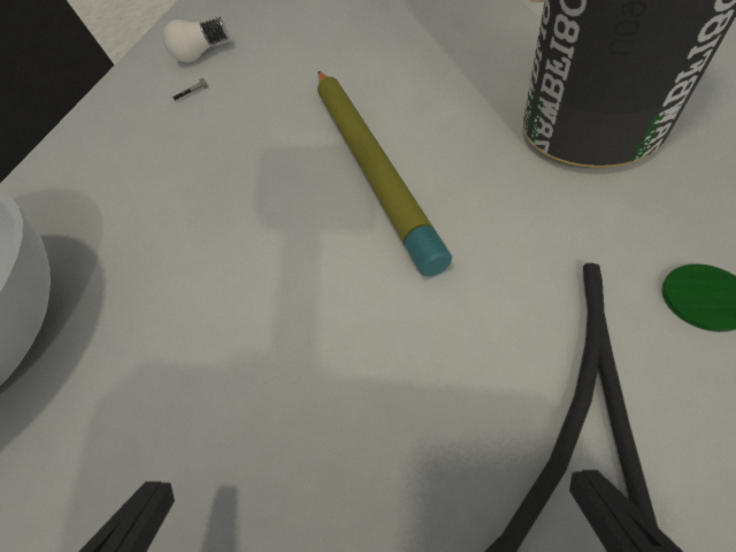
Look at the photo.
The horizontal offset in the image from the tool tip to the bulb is 4 in left.
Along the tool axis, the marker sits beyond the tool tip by 3 in.
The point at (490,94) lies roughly 7 in from the fingertips.
